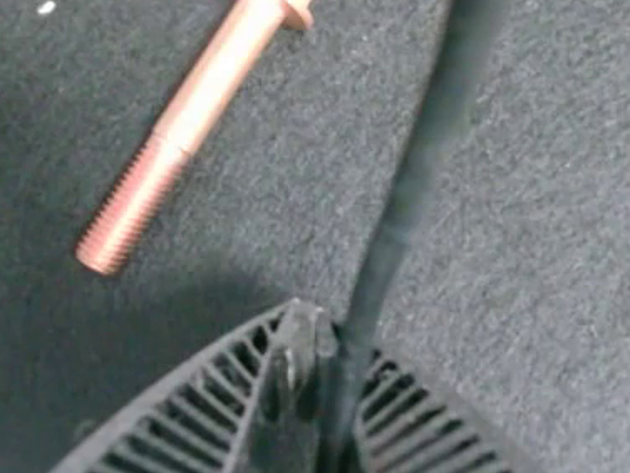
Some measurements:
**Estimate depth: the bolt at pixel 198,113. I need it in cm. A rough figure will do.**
16 cm.

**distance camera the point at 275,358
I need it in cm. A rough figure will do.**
12 cm.

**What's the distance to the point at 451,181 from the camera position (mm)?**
153 mm.

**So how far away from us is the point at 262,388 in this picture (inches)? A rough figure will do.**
4 in.

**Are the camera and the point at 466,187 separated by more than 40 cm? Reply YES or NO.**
NO.

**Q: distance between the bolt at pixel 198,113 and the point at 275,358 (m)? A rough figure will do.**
0.06 m.

